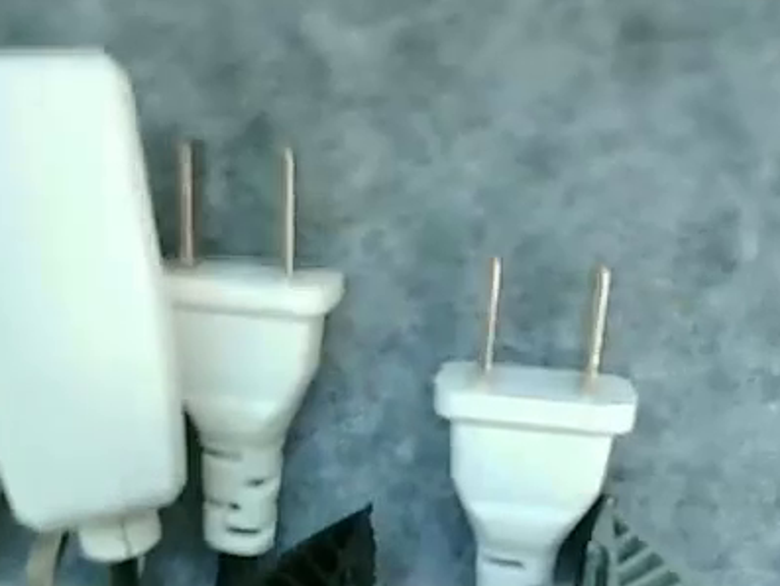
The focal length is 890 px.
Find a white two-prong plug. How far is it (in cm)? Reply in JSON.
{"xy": [533, 433], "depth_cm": 11.5}
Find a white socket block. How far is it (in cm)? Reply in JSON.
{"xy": [93, 311], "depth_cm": 10.0}
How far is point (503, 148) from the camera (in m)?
0.116
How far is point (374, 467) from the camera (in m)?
0.126
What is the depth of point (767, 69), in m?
0.110
